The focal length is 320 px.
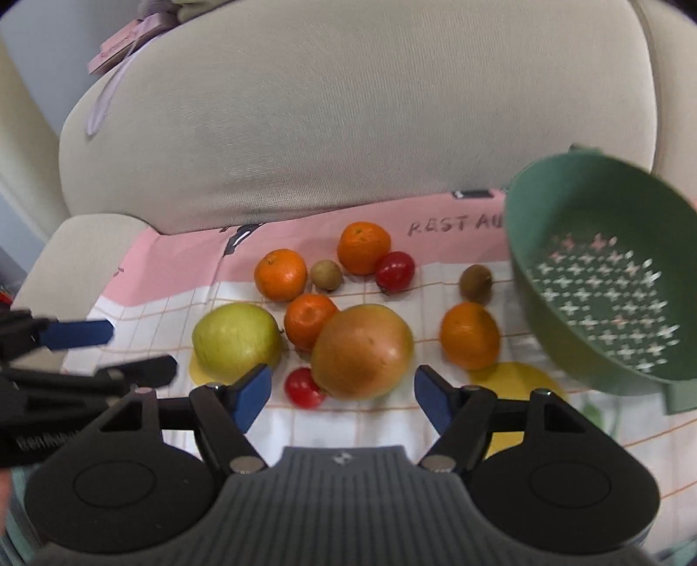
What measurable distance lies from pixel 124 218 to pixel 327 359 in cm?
47.1

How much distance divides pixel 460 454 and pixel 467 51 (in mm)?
352

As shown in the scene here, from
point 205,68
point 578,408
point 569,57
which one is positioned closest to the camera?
point 578,408

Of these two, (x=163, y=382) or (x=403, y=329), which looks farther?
(x=403, y=329)

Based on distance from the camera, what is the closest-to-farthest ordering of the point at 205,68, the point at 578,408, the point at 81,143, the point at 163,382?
the point at 163,382
the point at 578,408
the point at 205,68
the point at 81,143

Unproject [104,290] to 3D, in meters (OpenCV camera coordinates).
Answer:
(-0.336, -0.001, 0.371)

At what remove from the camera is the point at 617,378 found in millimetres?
120

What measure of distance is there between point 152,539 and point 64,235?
0.640 metres

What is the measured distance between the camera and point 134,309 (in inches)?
14.27

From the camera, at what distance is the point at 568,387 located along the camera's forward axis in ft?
0.592

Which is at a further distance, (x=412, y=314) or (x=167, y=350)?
(x=167, y=350)

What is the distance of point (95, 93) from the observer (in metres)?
0.351

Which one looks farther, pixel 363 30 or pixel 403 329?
pixel 363 30

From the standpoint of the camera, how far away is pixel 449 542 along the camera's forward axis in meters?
0.035

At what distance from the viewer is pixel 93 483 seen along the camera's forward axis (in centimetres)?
4.0

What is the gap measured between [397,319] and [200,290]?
226 mm

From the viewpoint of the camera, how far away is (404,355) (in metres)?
0.194

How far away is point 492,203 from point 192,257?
34.7 centimetres

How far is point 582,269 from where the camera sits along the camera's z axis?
229 millimetres

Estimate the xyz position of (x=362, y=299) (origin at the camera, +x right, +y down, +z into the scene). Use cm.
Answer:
(1.6, 0.7, 27.3)

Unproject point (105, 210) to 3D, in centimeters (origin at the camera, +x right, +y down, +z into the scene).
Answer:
(-41.8, -14.2, 45.1)

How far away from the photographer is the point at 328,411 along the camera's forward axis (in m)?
0.223

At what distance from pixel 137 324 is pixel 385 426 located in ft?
1.023
